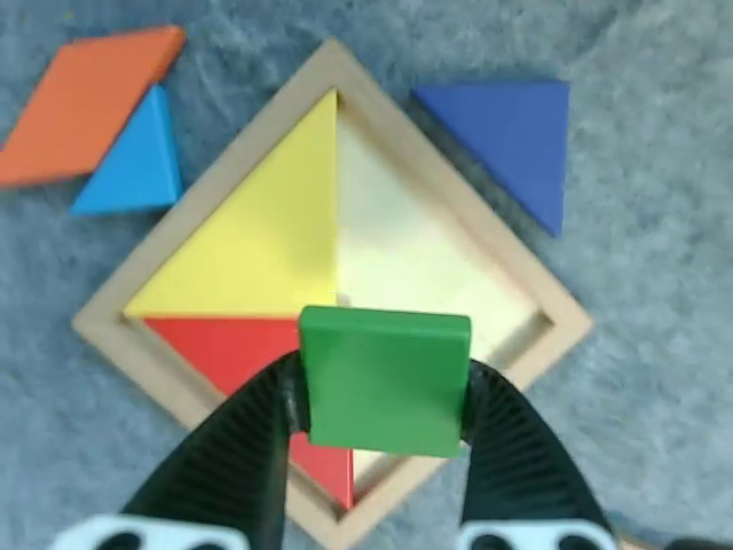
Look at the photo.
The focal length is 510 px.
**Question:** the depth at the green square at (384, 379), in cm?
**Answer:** 11.2 cm

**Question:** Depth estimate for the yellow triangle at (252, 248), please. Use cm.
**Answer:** 16.0 cm

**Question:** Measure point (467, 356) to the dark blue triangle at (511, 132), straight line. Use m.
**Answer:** 0.082 m

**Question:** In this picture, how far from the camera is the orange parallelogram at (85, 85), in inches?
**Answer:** 6.0 in

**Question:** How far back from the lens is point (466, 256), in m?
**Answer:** 0.168 m

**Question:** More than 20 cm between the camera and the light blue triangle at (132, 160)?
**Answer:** nope

